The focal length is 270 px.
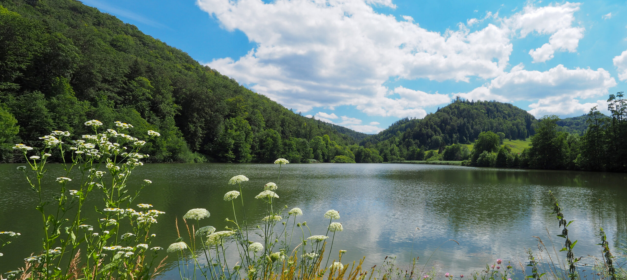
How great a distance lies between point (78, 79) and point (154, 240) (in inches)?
1897

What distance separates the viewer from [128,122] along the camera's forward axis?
42562mm

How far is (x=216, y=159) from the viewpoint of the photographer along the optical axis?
64500 millimetres

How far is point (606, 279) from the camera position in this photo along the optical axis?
18.1 ft

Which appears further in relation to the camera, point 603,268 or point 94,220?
point 94,220

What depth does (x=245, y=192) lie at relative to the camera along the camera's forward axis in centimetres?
1655

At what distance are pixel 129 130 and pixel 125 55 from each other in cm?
2425

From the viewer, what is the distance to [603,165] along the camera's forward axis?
1695 inches

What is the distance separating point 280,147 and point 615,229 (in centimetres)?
7300

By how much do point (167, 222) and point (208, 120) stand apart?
61.4 meters

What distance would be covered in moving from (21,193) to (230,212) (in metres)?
10.4

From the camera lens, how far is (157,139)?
132 feet

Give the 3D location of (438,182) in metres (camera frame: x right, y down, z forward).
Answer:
(12.81, 4.35, 27.50)

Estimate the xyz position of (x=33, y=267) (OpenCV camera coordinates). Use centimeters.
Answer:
(-241, 110, 232)

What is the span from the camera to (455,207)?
14461 millimetres

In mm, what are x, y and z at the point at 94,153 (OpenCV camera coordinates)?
(-2187, 138, 2682)

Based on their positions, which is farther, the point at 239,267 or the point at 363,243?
the point at 363,243

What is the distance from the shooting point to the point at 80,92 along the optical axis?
4131cm

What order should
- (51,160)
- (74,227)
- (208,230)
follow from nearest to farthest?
(74,227) → (208,230) → (51,160)

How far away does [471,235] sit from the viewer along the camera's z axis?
941 centimetres

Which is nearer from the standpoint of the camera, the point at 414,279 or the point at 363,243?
the point at 414,279

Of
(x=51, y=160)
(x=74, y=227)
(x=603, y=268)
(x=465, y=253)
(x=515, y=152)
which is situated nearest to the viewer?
(x=74, y=227)

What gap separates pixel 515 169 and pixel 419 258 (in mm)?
60044
